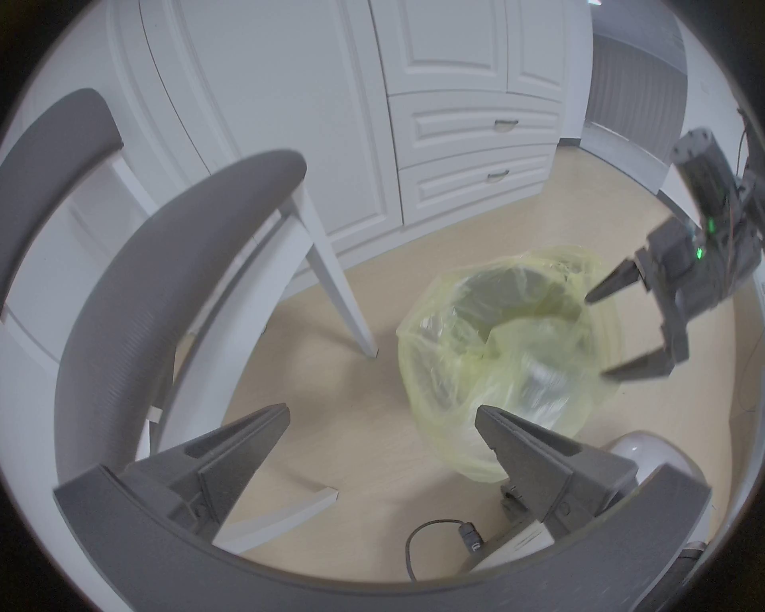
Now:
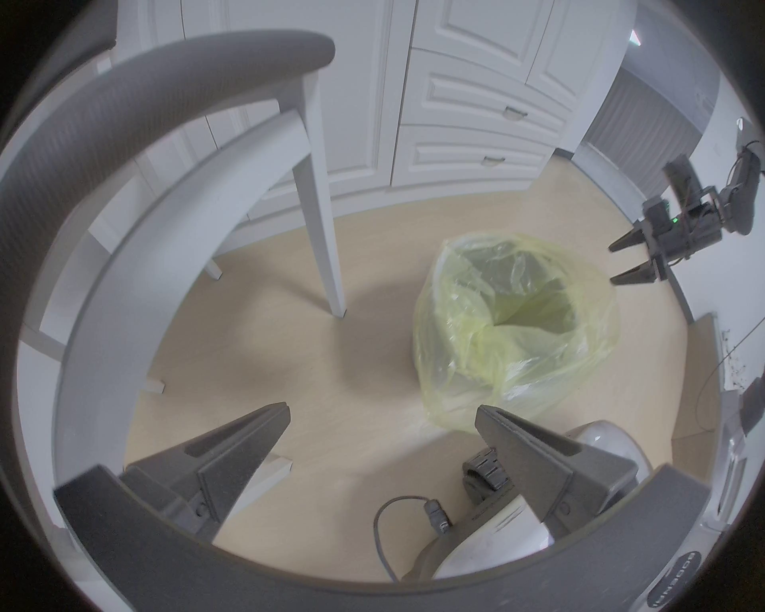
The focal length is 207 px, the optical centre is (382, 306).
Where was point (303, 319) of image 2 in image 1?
[341, 362]
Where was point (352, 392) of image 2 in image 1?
[390, 425]
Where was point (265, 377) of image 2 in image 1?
[311, 416]
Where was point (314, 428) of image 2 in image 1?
[357, 460]
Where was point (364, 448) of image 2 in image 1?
[404, 476]
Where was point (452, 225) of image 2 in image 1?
[469, 249]
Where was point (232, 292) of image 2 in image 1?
[276, 343]
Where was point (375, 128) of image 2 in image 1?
[377, 179]
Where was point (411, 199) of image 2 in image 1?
[426, 232]
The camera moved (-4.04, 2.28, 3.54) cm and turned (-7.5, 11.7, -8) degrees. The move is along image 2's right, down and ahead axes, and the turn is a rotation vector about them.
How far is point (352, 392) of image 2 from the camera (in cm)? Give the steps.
In image 1: (390, 425)
Lens distortion: too large to triangulate
Depth by eye ≈ 38.8 cm
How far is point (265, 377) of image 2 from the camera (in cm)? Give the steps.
In image 1: (311, 416)
Lens distortion: too large to triangulate
Depth by eye ≈ 38.3 cm
